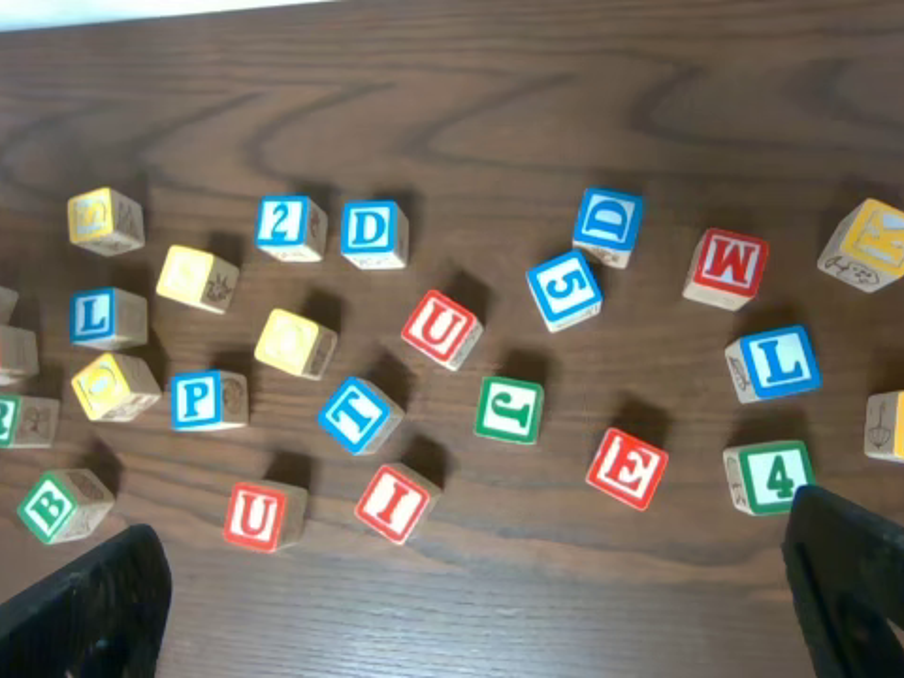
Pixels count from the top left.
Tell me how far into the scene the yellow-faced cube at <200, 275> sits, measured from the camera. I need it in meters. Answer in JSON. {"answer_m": 0.350}
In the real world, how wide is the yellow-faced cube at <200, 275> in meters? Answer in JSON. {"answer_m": 0.039}
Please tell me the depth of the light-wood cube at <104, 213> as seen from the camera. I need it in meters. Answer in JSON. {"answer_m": 0.370}
